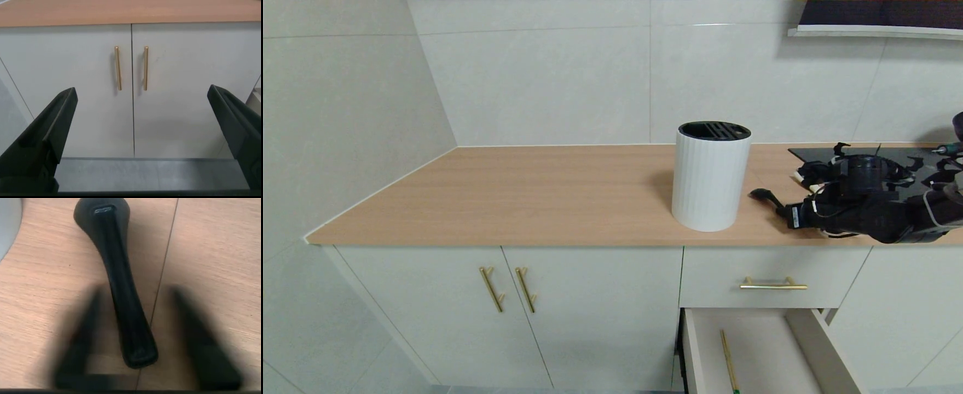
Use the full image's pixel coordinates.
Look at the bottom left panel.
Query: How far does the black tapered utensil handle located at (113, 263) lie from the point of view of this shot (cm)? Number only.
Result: 12.3
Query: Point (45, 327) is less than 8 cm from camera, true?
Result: No.
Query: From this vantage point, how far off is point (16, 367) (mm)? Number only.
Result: 126
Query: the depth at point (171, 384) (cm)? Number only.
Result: 13.1
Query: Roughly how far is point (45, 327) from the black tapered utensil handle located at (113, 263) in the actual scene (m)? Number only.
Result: 0.076
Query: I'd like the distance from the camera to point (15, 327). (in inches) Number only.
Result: 5.4
